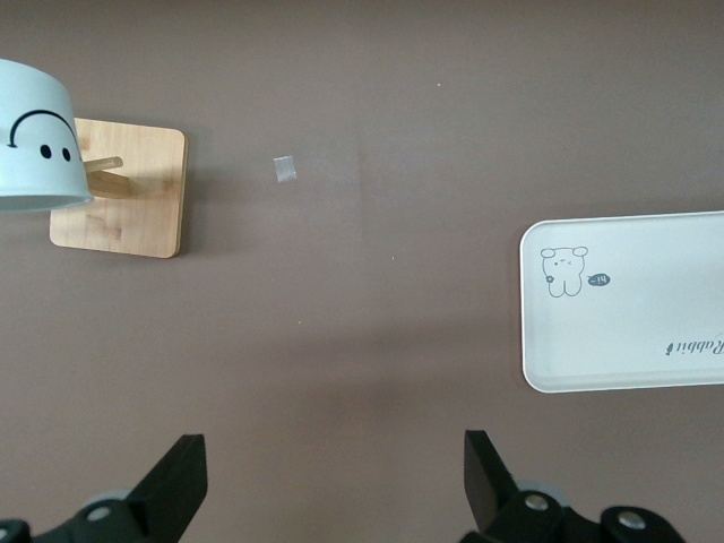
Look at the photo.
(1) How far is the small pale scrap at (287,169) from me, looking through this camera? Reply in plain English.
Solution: 54.6 cm or so.
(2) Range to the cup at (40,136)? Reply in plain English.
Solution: Roughly 28.4 cm.
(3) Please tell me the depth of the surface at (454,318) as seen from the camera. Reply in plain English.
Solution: The depth is 55.7 cm.
